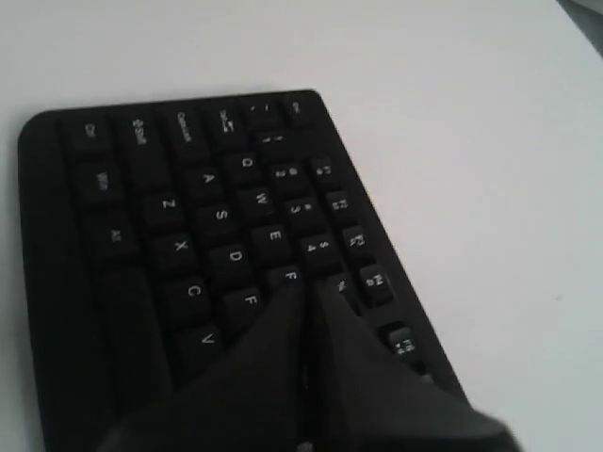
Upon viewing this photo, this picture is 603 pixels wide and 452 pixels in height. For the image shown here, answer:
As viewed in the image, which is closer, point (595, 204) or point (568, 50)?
point (595, 204)

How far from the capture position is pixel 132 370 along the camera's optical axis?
0.503ft

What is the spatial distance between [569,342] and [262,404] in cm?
24.2

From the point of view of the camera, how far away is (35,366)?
15.4 centimetres

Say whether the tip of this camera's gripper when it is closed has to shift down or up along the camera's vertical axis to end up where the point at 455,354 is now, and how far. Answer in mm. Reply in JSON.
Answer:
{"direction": "down", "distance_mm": 36}

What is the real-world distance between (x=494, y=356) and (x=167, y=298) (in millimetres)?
159

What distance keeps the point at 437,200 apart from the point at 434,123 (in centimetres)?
5.8

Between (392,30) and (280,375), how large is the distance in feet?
1.009

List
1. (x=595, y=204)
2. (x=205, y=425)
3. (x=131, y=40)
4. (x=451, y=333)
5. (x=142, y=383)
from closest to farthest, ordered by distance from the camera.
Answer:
(x=205, y=425)
(x=142, y=383)
(x=451, y=333)
(x=131, y=40)
(x=595, y=204)

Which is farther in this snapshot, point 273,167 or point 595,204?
point 595,204

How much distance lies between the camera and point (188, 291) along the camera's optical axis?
171 mm

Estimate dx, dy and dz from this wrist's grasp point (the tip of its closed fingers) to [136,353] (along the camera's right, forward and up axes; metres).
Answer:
(-0.057, 0.036, -0.015)

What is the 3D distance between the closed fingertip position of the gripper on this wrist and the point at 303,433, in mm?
58

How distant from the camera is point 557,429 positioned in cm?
22.0

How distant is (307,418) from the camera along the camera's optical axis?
0.528ft

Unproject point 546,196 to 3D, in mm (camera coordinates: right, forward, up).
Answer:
(157, 299, 7)

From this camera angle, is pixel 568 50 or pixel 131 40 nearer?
pixel 131 40

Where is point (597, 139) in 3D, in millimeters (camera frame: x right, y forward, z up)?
(224, 353, 51)

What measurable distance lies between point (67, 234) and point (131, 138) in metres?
0.047

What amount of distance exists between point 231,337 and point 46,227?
79 millimetres

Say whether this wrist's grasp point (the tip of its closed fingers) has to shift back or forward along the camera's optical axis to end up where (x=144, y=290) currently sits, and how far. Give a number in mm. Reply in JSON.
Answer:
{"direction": "forward", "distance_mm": 47}

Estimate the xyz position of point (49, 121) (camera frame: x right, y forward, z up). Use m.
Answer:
(-0.103, 0.191, 0.035)

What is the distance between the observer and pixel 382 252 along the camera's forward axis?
20.8 cm

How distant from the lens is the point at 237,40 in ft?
0.892

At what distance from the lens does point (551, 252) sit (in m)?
0.276

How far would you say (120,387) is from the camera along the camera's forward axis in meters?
0.151

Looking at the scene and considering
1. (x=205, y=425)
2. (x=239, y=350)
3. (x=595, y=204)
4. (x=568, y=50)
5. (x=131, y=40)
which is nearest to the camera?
(x=205, y=425)
